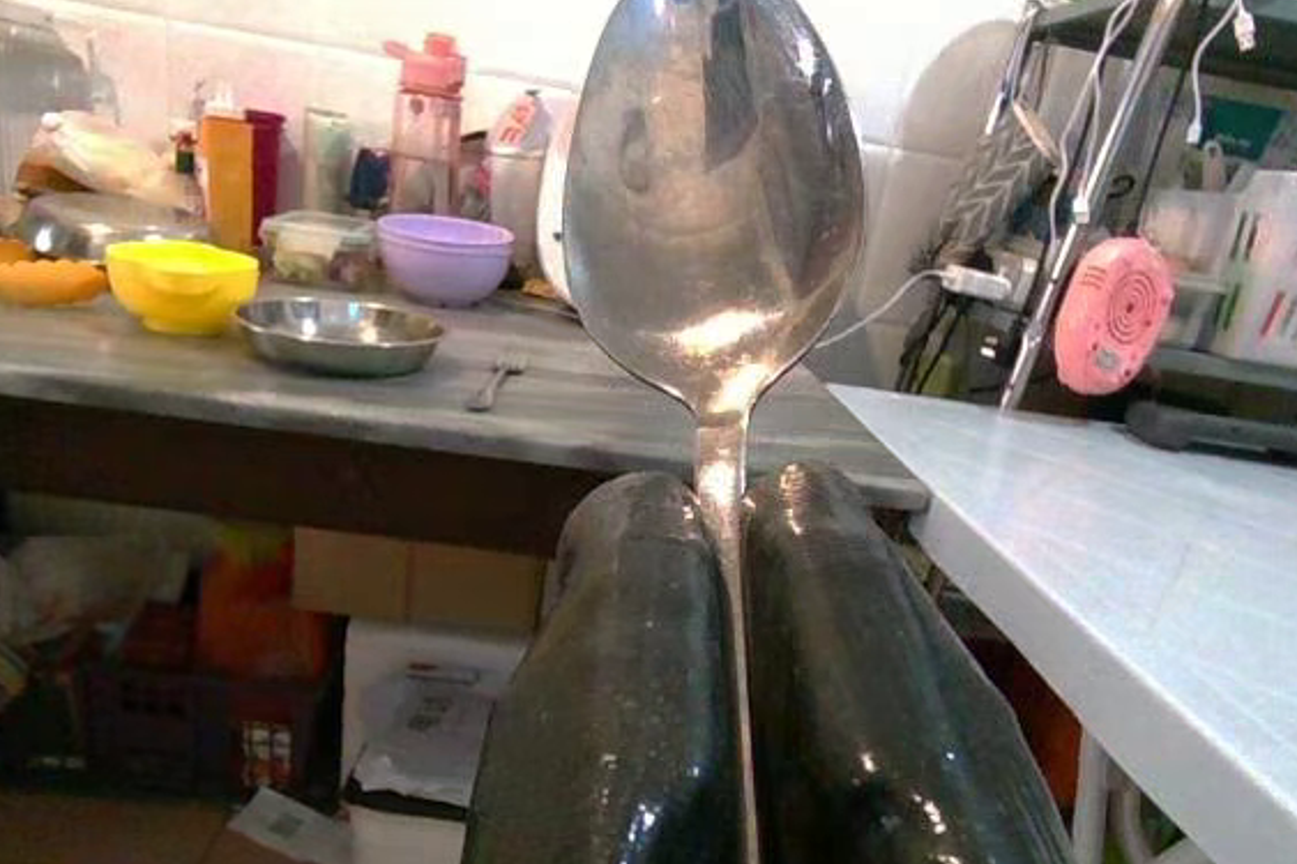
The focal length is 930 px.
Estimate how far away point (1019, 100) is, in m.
1.09
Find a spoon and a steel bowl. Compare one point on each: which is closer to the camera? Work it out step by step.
Spoon: at (715, 190), depth ≈ 11.3 cm
Steel bowl: at (319, 342), depth ≈ 62.7 cm
Compare the depths: 11.3 < 62.7
Answer: spoon
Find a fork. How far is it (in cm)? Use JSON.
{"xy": [510, 365], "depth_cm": 74.9}
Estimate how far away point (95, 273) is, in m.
0.73
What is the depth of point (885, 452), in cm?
69.2
